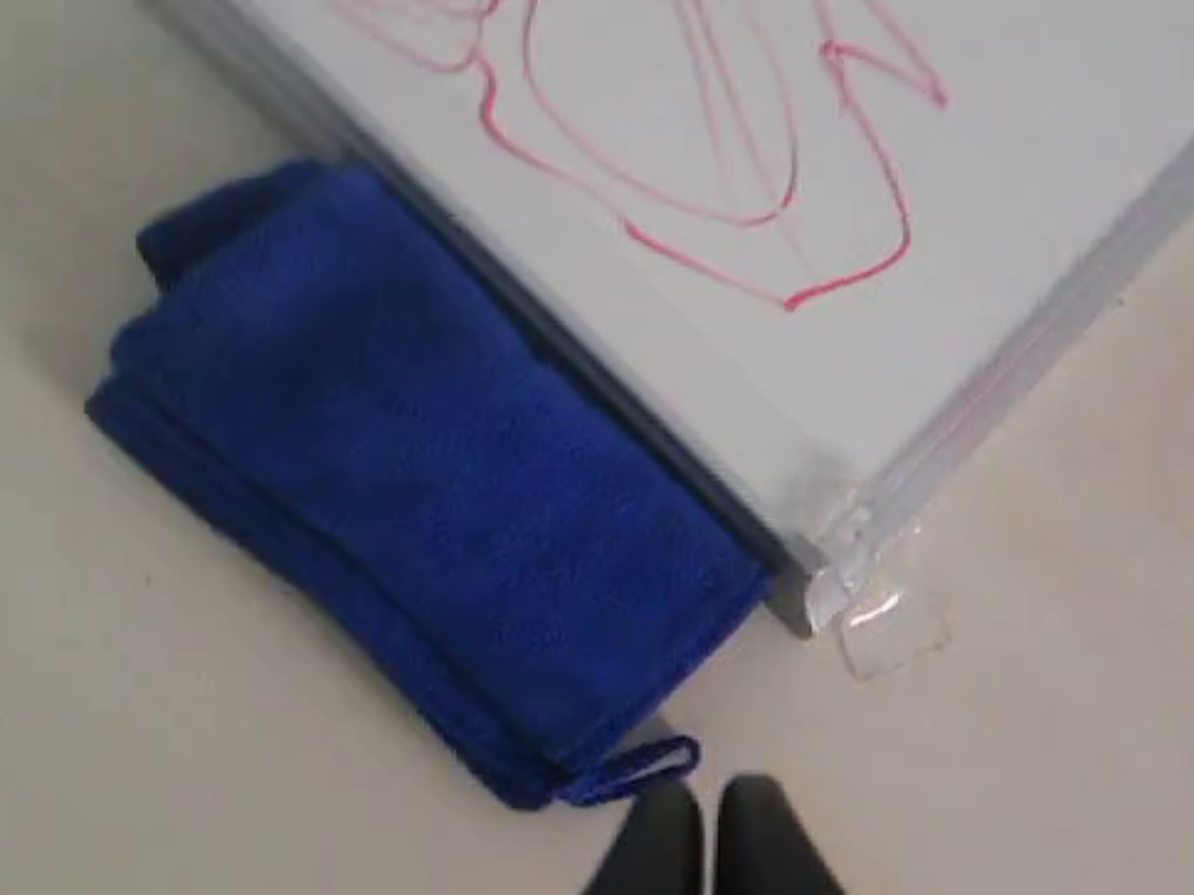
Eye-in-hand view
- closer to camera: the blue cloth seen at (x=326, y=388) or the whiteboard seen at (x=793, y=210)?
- the blue cloth
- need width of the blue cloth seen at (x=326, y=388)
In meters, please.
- 0.077 meters
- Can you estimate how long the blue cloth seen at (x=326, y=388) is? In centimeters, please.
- 15.7 centimeters
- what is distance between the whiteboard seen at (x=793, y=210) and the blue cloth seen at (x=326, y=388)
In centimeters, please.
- 14.6 centimeters
